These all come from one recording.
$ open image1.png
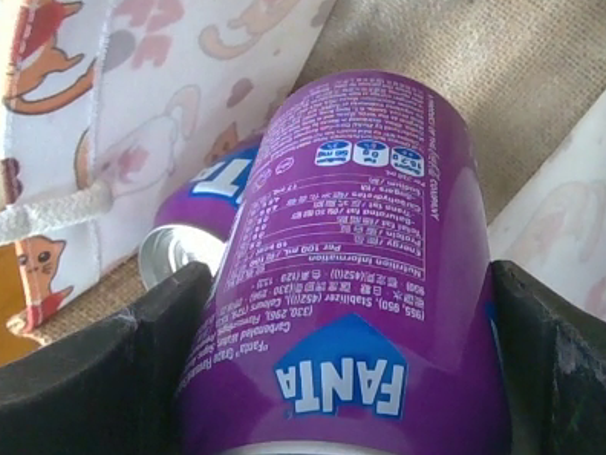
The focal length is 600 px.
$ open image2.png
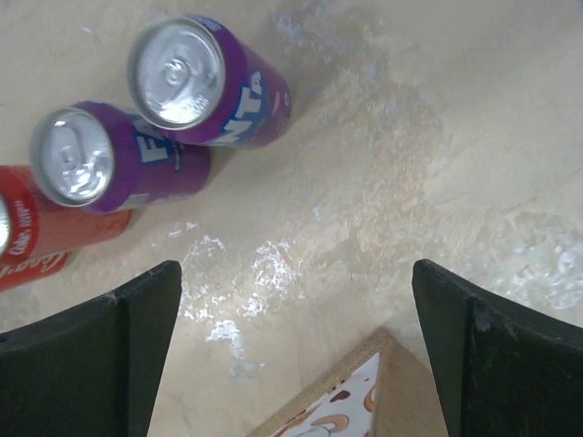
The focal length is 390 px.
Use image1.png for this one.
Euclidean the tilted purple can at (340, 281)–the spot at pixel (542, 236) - 14 centimeters
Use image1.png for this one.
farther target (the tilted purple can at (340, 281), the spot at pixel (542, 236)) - the spot at pixel (542, 236)
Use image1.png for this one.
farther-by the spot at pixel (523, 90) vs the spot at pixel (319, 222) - 12 centimeters
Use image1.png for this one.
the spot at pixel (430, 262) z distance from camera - 12 centimeters
